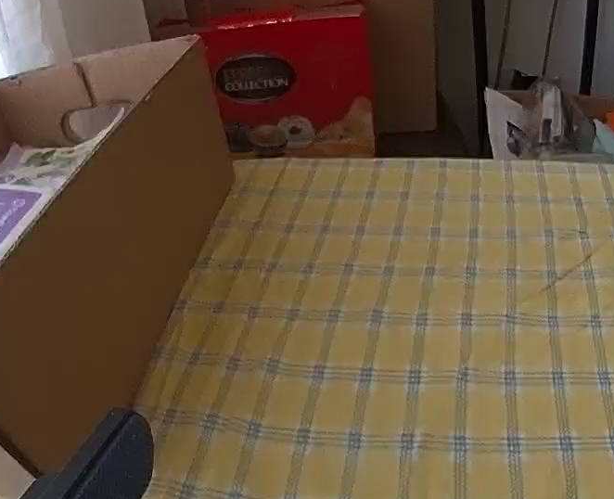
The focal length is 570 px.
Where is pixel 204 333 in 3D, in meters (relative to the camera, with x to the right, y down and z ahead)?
(-0.071, 0.057, 0.384)

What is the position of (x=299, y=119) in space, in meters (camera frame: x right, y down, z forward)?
(-0.014, -0.189, 0.816)

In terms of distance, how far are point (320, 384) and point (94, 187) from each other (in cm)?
17.6

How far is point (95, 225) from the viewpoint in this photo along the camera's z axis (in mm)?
311

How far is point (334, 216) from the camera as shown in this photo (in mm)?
468

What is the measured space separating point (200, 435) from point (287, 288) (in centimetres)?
13.0

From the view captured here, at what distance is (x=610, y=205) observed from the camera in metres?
0.424

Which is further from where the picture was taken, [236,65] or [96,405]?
[236,65]

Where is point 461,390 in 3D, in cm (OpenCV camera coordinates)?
(8.9, 8.3, 31.7)

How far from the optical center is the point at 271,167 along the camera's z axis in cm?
53.8

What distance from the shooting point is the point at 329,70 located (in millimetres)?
759

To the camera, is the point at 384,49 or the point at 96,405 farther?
the point at 384,49

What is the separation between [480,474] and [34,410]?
0.752 ft

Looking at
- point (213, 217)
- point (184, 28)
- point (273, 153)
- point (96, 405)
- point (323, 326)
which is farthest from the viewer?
point (273, 153)

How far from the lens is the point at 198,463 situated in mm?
304

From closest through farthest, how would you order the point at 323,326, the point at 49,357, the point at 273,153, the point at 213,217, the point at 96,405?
the point at 49,357 → the point at 96,405 → the point at 323,326 → the point at 213,217 → the point at 273,153

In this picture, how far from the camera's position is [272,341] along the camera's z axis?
1.215 ft

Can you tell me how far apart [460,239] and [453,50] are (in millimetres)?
822

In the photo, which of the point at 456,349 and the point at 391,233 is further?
the point at 391,233

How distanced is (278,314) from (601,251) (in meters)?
0.242

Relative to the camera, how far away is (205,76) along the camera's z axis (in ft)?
1.497

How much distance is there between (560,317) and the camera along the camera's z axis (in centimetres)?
34.5

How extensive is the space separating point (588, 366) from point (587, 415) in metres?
0.036
